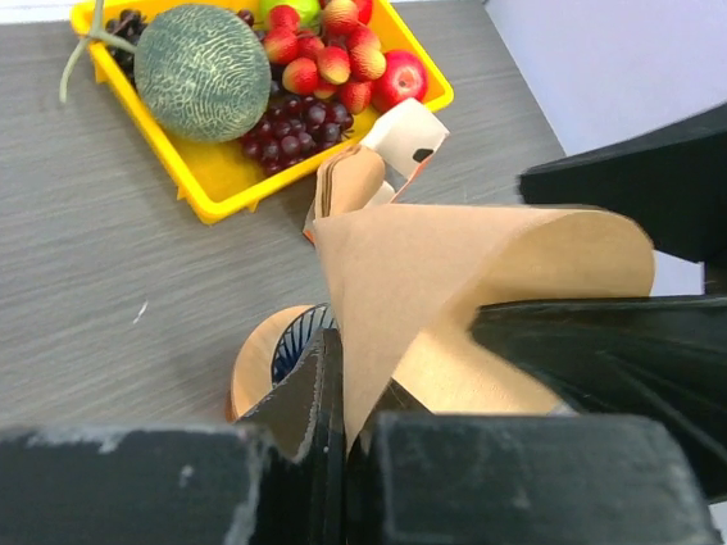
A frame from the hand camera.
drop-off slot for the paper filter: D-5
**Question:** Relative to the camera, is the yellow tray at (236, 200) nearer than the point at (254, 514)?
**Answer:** nope

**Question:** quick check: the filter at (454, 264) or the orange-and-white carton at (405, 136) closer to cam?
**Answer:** the filter

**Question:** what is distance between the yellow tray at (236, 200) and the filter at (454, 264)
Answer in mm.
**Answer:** about 392 millimetres

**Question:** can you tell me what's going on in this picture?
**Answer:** a black gripper is holding a tan paper filter over a grey wood-look surface, with a small carton of more filters, a round holder with dark ribs, and a yellow tray of fruit nearby.

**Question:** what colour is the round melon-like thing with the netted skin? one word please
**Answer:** green

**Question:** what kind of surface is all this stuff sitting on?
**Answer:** it's sitting on a grey surface with a wood-grain look.

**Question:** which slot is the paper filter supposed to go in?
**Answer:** the paper filter goes in slot D-5.

